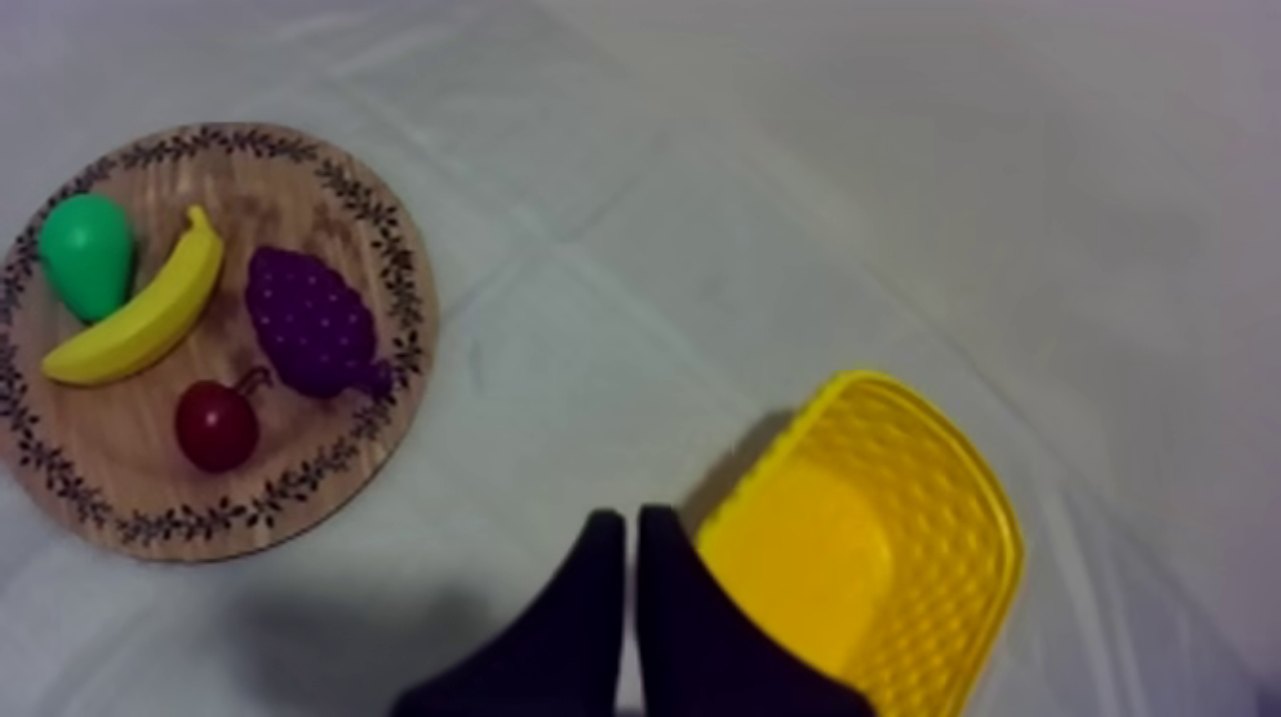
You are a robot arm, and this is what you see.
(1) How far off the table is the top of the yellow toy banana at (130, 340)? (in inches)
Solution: ~1.3 inches.
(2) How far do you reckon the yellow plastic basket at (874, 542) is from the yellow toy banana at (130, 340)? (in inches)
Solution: ~19.2 inches.
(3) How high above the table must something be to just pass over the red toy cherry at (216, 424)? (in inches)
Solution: ~1.7 inches.
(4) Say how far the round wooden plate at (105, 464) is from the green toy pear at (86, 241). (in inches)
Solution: ~5.0 inches.
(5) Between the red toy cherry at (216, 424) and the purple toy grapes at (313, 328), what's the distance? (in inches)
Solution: ~2.9 inches.
